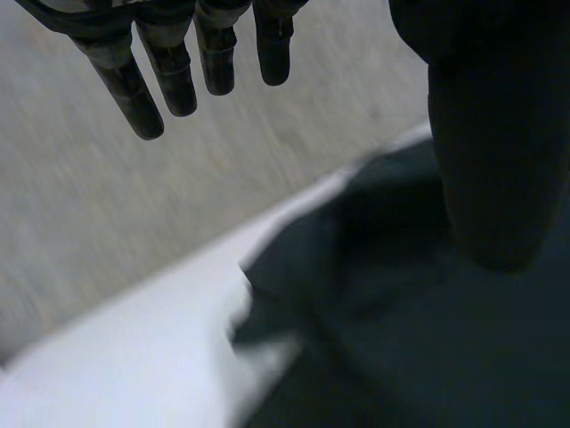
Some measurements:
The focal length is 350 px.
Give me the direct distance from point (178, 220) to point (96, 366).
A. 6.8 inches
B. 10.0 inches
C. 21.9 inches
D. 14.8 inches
B. 10.0 inches

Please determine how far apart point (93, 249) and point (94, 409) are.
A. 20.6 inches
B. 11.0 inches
B. 11.0 inches

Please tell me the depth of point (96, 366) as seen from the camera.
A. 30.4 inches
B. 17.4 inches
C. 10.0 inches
B. 17.4 inches

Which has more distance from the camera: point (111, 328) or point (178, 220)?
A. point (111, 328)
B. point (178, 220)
B. point (178, 220)

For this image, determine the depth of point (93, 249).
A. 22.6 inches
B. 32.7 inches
A. 22.6 inches

